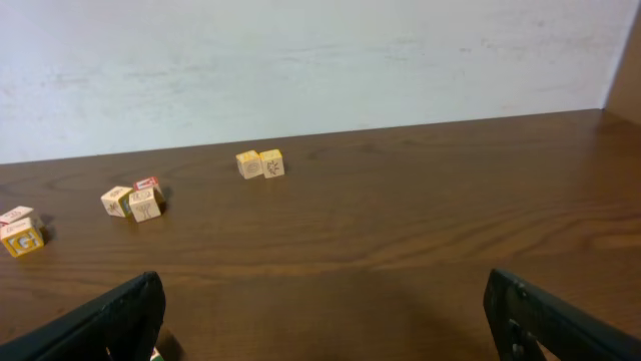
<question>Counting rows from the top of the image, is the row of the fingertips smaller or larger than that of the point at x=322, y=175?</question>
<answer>Larger.</answer>
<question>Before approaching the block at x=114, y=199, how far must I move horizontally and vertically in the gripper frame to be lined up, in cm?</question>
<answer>Left 26.3 centimetres and down 12.4 centimetres.</answer>
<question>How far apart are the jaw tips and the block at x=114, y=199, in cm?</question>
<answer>41.2 centimetres.</answer>
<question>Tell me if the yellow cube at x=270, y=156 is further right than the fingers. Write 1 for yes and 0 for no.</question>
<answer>0</answer>
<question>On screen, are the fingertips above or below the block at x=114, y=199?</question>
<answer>Below.</answer>
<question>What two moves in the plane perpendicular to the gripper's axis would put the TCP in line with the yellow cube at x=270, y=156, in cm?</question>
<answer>Left 7.1 centimetres and down 9.7 centimetres.</answer>
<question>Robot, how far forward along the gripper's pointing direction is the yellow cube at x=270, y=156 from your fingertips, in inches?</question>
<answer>14.8 inches.</answer>
